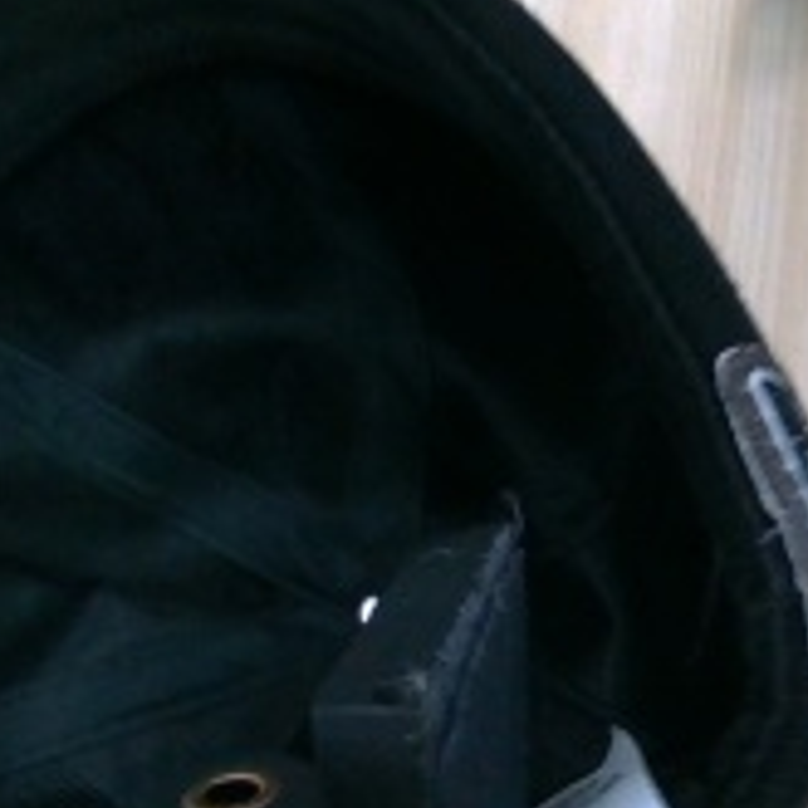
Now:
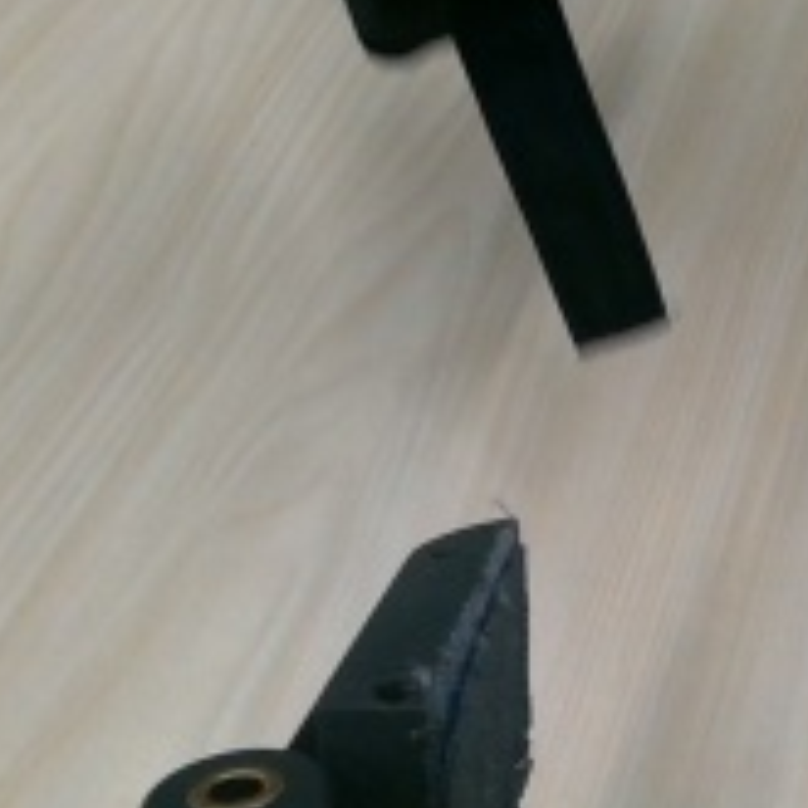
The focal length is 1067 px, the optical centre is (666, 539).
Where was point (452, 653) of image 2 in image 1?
on the gripper
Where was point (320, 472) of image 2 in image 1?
out of view
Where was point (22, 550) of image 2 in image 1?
out of view
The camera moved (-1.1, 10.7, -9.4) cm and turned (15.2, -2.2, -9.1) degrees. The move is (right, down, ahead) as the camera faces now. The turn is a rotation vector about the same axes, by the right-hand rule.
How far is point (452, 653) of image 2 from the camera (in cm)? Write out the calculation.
Same point in image 1: it moves with the camera, so can't triangulate
Depth ≈ 8.0 cm
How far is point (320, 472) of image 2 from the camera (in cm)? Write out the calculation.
Same point in image 1: out of view, so can't triangulate
Depth ≈ 26.6 cm
